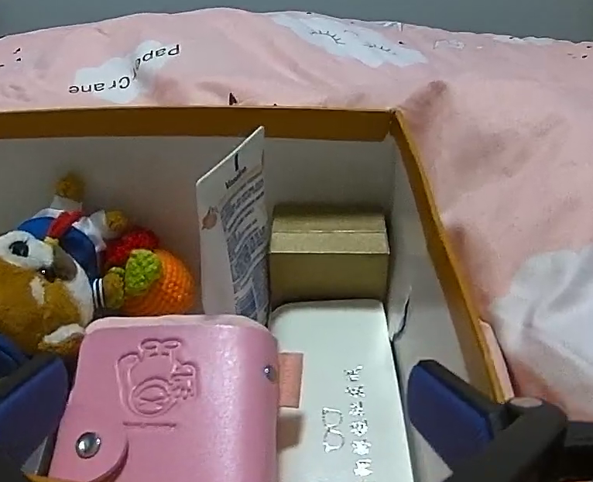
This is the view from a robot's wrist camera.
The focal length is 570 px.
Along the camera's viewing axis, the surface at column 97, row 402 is 198 mm out.
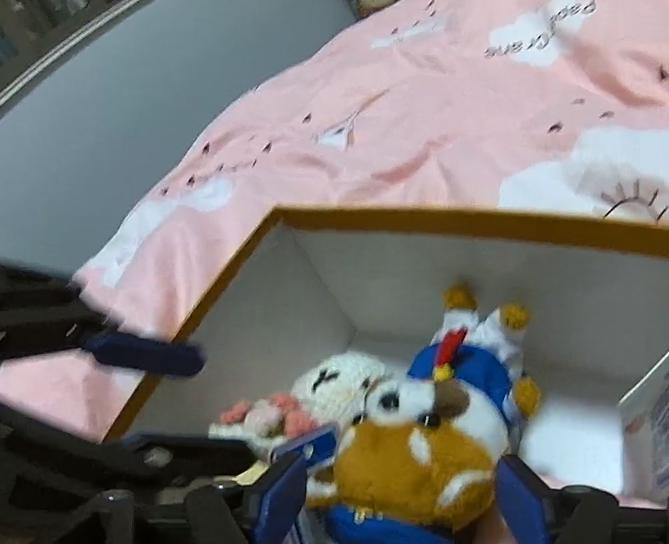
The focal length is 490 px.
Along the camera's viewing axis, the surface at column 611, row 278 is 181 mm out.
